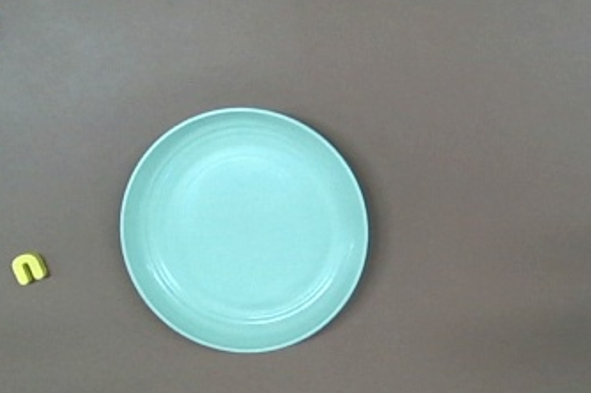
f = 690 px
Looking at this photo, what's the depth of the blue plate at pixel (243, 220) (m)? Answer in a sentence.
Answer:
Along the camera's viewing axis, the blue plate at pixel (243, 220) is 0.566 m out.
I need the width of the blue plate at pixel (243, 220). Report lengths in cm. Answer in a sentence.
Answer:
Edge to edge, the blue plate at pixel (243, 220) spans 19.8 cm.
